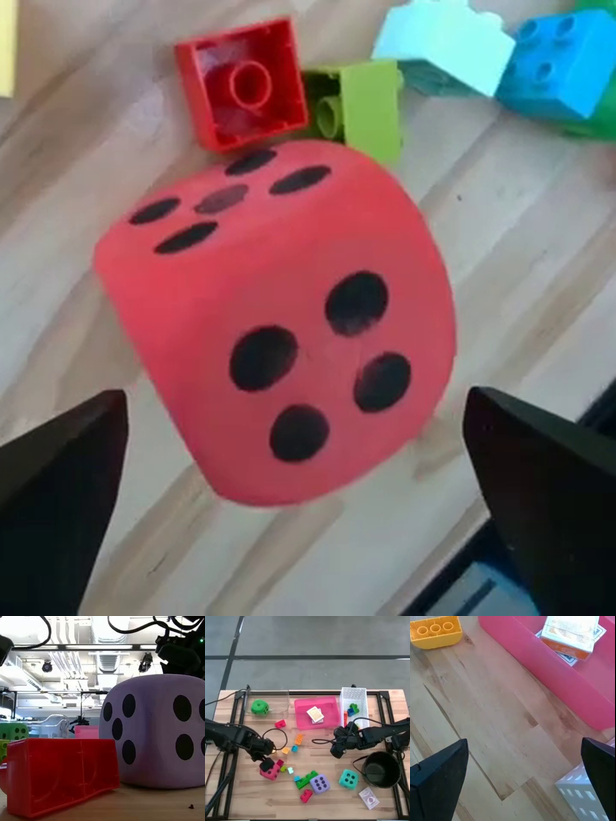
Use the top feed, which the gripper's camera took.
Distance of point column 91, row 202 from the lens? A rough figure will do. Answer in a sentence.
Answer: Looking through the camera, point column 91, row 202 is about 17 cm away.
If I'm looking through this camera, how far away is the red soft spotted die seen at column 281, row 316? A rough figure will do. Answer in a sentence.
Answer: The depth of the red soft spotted die seen at column 281, row 316 is 12 cm.
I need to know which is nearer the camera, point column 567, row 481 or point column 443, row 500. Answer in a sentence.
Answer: Between point column 567, row 481 and point column 443, row 500, the lens is nearest to point column 567, row 481.
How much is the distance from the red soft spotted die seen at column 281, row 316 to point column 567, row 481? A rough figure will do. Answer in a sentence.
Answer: The real-world distance between the red soft spotted die seen at column 281, row 316 and point column 567, row 481 is approximately 6 cm.
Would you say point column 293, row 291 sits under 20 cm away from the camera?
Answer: Yes
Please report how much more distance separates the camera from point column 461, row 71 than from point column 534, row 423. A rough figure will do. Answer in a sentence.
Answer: Along the optical axis, point column 461, row 71 is offset behind point column 534, row 423 by 9 cm.
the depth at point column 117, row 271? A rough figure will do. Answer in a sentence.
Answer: The z-distance from the camera to point column 117, row 271 is 13 cm.
